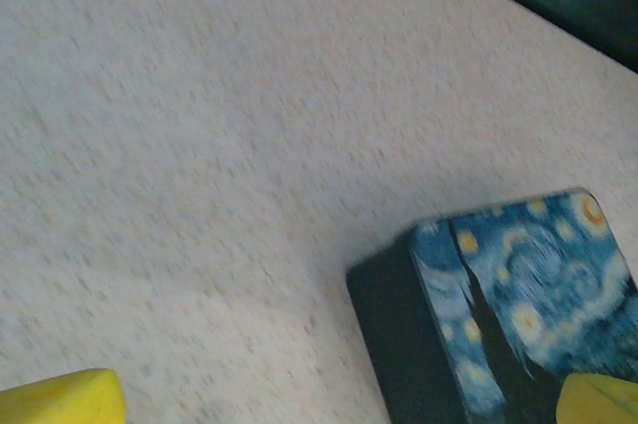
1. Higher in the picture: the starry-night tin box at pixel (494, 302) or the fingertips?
The starry-night tin box at pixel (494, 302) is higher in the picture.
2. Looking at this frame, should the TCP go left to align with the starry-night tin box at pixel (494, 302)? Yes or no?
No
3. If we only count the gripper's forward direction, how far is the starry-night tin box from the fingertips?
The approach-axis offset between the TCP and the starry-night tin box is 126 mm.
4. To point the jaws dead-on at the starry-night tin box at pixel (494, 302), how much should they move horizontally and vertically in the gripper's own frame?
In the gripper frame, pointing the fingers straight at the starry-night tin box at pixel (494, 302) calls for a shift of 82 mm to the right and 66 mm down.
